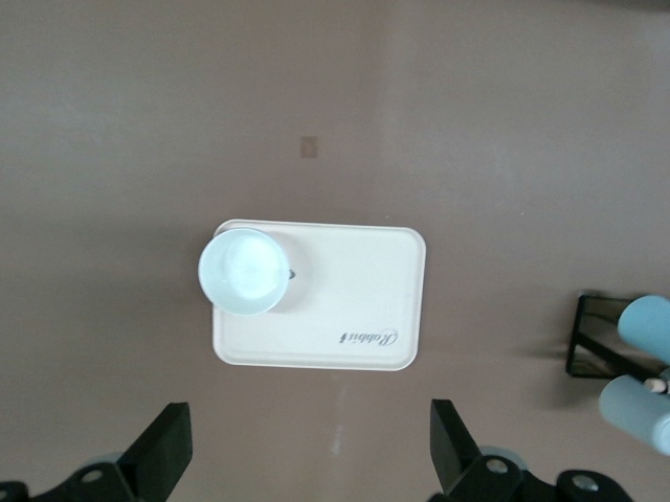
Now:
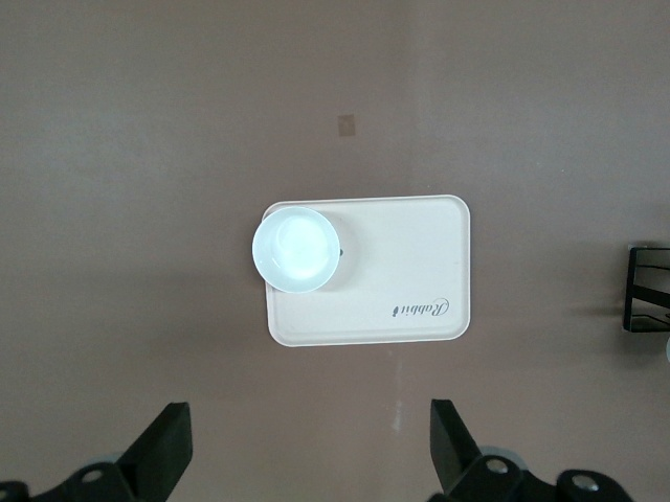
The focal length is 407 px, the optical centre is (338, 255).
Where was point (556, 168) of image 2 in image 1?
[515, 211]
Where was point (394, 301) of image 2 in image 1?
[342, 328]
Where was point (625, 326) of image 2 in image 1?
[567, 370]
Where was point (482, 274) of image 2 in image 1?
[432, 308]
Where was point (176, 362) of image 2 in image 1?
[116, 370]
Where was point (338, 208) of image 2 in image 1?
[293, 231]
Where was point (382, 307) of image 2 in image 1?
[330, 333]
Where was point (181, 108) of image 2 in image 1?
[137, 112]
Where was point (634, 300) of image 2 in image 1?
[578, 347]
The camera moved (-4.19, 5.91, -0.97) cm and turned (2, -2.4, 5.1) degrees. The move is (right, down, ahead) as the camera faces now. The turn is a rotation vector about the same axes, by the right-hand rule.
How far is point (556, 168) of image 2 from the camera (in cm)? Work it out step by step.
Match in image 1: (515, 211)
Lens distortion: small
Corrected for the turn = (515, 211) rotated by (-2, 2.4, -5.1) degrees = (531, 208)
Parallax in y = 208 - 168 = 40 px
Pixels from centre = 208 - 255 = -47 px
Depth = (focal length * move down - pixels from centre * move ahead) / parallax = (407 * 5.91 - (-47) * (-0.97)) / 40 = (2405.37 - 45.59) / 40 = 2359.78 / 40 = 59.0 cm
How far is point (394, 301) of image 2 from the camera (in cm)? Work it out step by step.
Match in image 1: (342, 328)
Lens distortion: small
Corrected for the turn = (342, 328) rotated by (-2, 2.4, -5.1) degrees = (366, 341)
Parallax in y = 341 - 301 = 40 px
Pixels from centre = 341 - 255 = 86 px
Depth = (focal length * move down - pixels from centre * move ahead) / parallax = (407 * 5.91 - 86 * (-0.97)) / 40 = (2405.37 - (-83.42)) / 40 = 2488.79 / 40 = 62.2 cm
